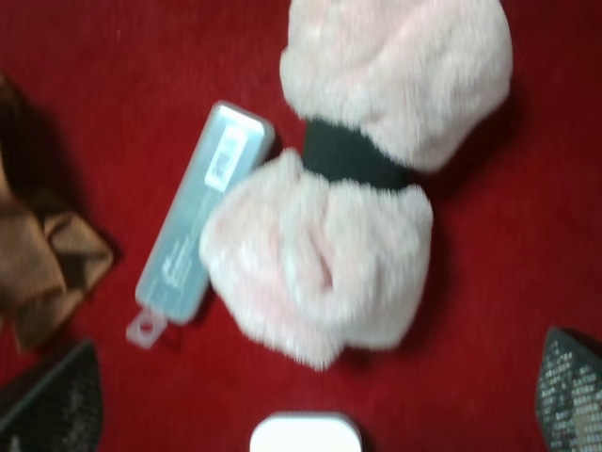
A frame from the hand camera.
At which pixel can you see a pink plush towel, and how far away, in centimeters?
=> column 320, row 273, 21.8cm
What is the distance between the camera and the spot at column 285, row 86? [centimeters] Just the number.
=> 25.1
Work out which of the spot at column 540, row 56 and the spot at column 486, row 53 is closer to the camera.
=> spot at column 486, row 53
